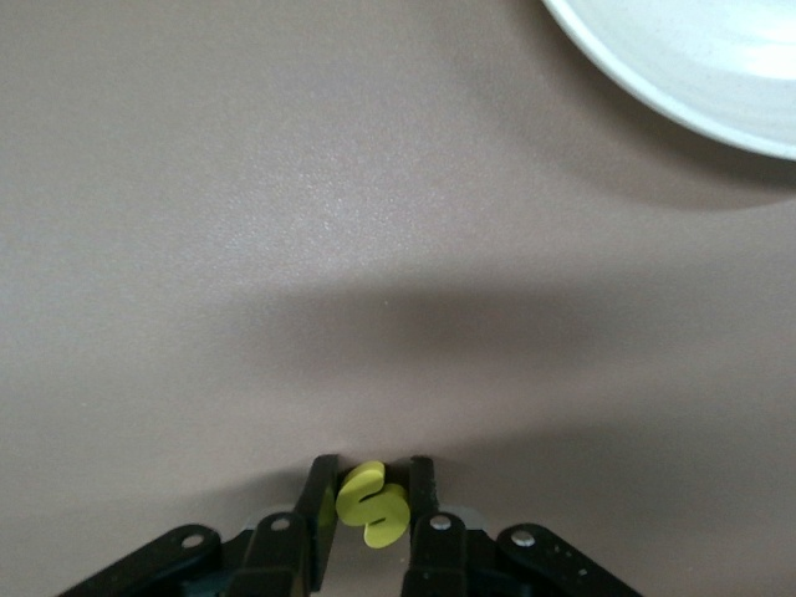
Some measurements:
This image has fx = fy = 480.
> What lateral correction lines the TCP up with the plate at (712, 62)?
Right 4.0 in
